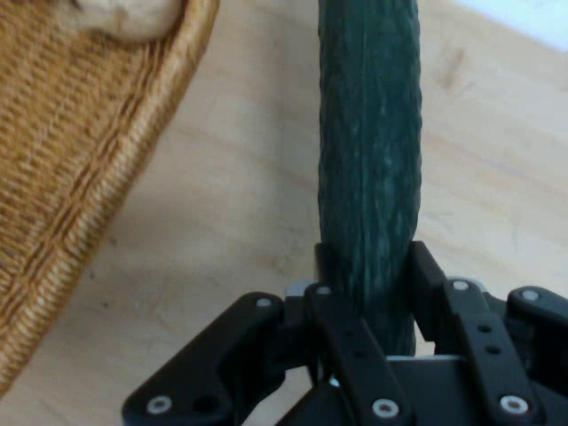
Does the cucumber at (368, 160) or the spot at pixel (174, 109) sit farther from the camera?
the spot at pixel (174, 109)
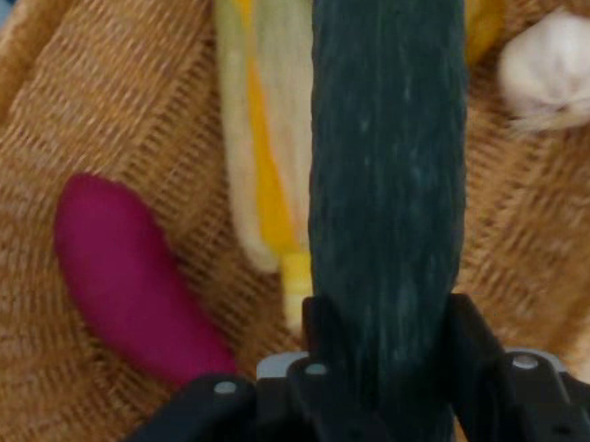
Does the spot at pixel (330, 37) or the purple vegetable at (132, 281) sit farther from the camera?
the purple vegetable at (132, 281)
